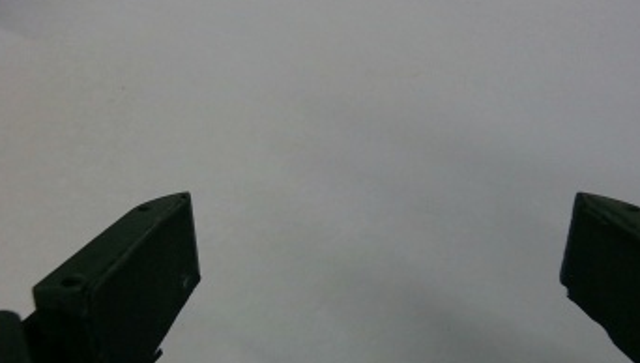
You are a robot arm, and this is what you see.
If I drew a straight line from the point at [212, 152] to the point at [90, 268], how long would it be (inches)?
4.5 inches or so.
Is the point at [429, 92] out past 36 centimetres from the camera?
no
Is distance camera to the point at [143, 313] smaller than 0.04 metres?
no
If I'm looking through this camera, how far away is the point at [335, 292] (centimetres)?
13.7 centimetres from the camera.
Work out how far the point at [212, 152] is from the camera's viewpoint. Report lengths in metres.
It's about 0.176 metres away.
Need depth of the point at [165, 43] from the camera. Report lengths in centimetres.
Approximately 22.0 centimetres.
